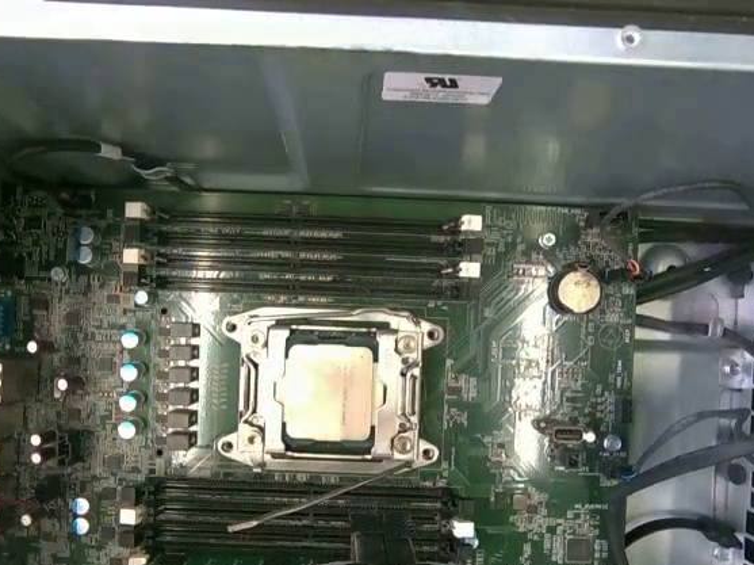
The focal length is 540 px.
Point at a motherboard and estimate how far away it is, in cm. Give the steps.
Location: (222, 358)
Endpoints: (24, 416), (627, 437)
Span in the image = sqrt((627 - 24)^2 + (437 - 416)^2) = 603 px
True span: about 29.0 cm
Depth = focal length * true span / span in the image = 540 * 29.0 / 603 = 26.0 cm
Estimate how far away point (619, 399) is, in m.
0.25
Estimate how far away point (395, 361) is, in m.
0.25
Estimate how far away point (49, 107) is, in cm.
16.6
